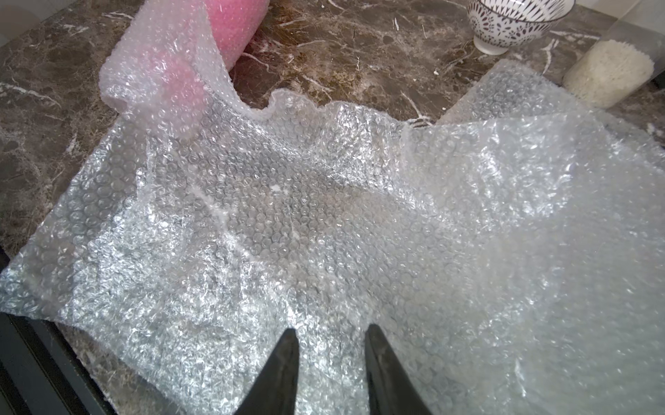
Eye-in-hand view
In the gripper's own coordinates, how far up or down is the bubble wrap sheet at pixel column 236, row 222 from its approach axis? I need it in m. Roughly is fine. down 0.03 m
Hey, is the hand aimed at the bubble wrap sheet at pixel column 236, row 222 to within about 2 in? no
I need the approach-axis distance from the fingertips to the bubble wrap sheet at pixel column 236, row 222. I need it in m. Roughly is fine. about 0.14 m
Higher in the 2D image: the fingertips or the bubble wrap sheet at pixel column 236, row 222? the bubble wrap sheet at pixel column 236, row 222
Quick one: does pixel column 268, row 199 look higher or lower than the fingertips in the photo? higher
